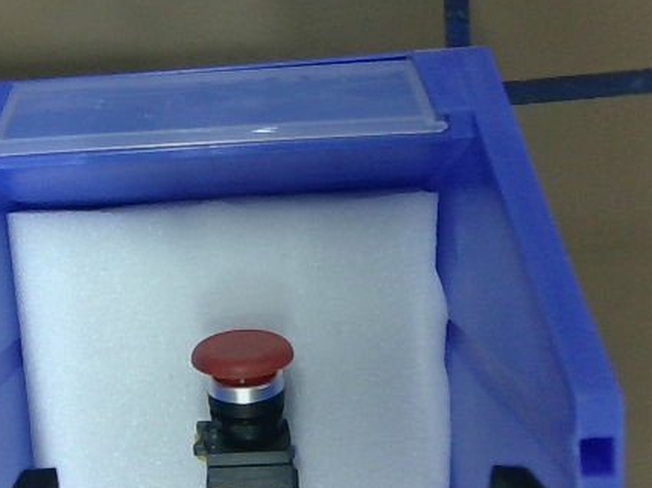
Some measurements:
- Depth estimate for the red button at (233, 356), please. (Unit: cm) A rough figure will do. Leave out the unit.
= 26
